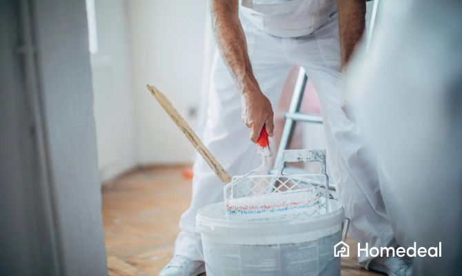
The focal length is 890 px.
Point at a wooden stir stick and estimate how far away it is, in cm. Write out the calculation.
Location: (190, 135)
Opposite edges: (148, 84), (229, 182)
Size in the image = √((229 - 148)² + (182 - 84)²) = 127 px
Actual size ≈ 33.6 cm
Distance from the camera = focal length · actual size / size in the image = 890 · 33.6 / 127 = 235.5 cm
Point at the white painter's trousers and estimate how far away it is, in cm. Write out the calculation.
Location: (334, 123)
Opposite edges: (241, 19), (367, 261)
Size in the image = √((367 - 241)² + (261 - 19)²) = 273 px
Actual size ≈ 80.8 cm
Distance from the camera = focal length · actual size / size in the image = 890 · 80.8 / 273 = 263.4 cm
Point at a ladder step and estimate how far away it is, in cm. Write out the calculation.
Location: (304, 117)
Opposite edges: (284, 114), (322, 120)
Size in the image = √((322 - 284)² + (120 - 114)²) = 38 px
Actual size ≈ 13.1 cm
Distance from the camera = focal length · actual size / size in the image = 890 · 13.1 / 38 = 306.8 cm
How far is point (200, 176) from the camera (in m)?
2.669
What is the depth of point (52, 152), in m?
2.085
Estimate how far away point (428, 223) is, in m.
2.112
